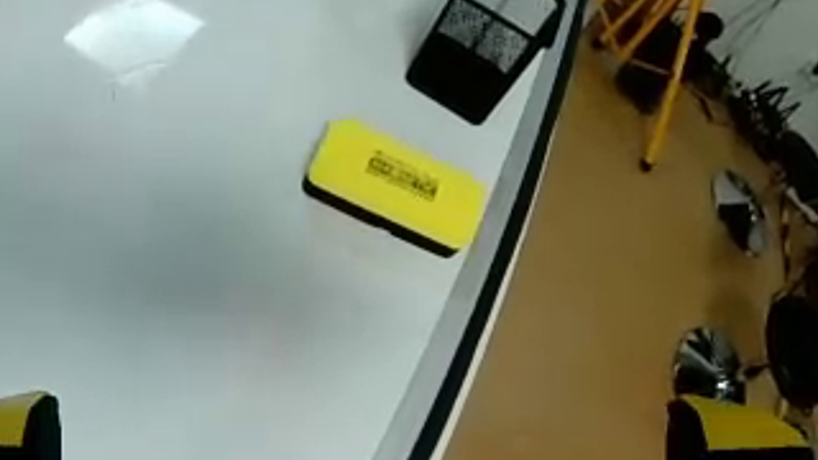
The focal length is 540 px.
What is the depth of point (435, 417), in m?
0.289
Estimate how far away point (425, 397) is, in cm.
29.1
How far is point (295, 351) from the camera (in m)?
0.284
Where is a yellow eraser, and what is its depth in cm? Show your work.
Pixel: (364, 172)
Opposite edges: (318, 152), (477, 224)
Size in pixels = sqrt((477 - 318)**2 + (224 - 152)**2) = 175 px
Real size ~ 10.8 cm
Depth = focal length * real size / size in pixels = 540 * 10.8 / 175 = 33.3 cm
